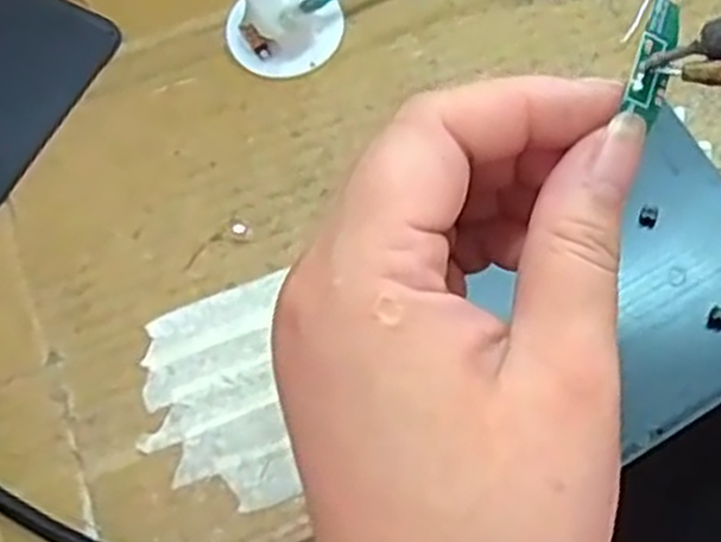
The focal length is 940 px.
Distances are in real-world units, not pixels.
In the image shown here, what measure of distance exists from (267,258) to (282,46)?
7.9 centimetres

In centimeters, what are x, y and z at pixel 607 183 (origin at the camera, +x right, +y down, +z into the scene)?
(5.1, -1.8, 18.9)

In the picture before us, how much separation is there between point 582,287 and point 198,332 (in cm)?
17.3

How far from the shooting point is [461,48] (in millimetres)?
349

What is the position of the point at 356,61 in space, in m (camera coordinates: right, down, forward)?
(-0.001, -0.078, 0.352)

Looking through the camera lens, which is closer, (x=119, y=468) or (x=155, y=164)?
(x=119, y=468)

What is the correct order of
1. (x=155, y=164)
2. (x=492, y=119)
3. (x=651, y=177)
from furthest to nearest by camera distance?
(x=155, y=164)
(x=651, y=177)
(x=492, y=119)

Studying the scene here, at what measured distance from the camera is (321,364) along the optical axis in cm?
17.0

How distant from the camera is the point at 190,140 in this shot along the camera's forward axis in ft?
1.143

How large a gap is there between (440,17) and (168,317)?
14.6 cm

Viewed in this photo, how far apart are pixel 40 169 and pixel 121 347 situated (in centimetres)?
7.3

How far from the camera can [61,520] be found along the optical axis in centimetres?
31.0

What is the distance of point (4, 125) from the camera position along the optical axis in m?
0.357

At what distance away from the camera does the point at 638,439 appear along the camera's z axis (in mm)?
287

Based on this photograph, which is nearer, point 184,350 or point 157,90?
point 184,350

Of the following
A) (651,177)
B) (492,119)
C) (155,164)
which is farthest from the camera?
(155,164)

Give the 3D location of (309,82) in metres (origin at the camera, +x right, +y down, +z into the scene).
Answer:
(-0.018, -0.070, 0.350)

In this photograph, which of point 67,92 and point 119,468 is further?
point 67,92

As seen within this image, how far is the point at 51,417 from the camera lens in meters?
0.323

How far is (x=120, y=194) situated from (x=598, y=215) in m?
0.205

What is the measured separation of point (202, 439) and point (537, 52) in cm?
17.8

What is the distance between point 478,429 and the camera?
0.164 m

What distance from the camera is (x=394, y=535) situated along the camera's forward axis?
0.162 metres
